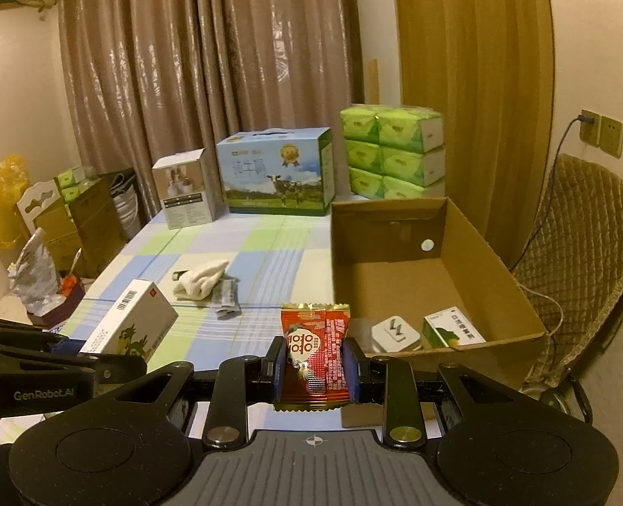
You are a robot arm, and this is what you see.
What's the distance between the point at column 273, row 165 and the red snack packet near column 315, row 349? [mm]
approximately 668 millimetres
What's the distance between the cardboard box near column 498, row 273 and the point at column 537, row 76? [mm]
approximately 757 millimetres
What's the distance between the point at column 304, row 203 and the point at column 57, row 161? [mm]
approximately 1947 millimetres
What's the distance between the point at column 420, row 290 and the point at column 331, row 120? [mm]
approximately 1311 millimetres
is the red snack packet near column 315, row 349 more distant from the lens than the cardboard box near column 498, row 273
no
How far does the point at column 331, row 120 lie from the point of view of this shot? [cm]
approximately 157.0 centimetres
